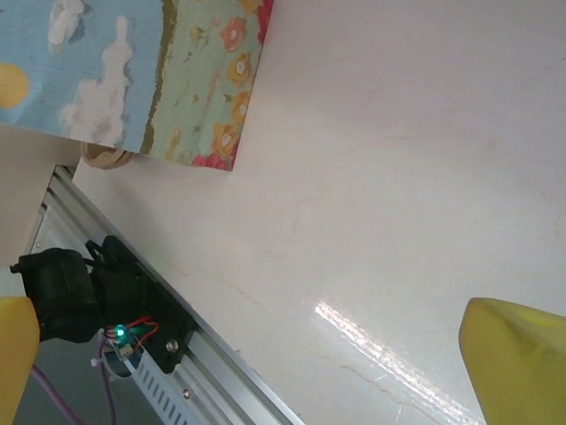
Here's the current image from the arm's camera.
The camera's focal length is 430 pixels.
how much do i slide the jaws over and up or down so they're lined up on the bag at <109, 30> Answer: 9.9 centimetres to the left, 2.1 centimetres up
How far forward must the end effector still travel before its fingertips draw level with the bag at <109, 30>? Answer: 24.9 centimetres
